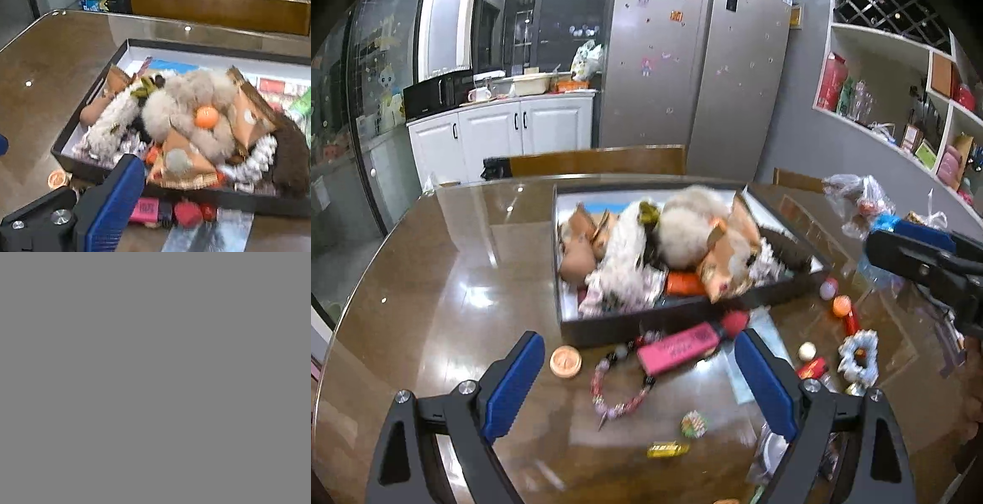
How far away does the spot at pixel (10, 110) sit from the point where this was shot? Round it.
41 cm

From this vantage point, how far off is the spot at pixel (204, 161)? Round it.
25 cm

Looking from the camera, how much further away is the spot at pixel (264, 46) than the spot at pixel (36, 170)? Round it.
10 cm

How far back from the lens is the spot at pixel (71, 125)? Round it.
33 cm

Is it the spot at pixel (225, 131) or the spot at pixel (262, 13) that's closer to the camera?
the spot at pixel (225, 131)

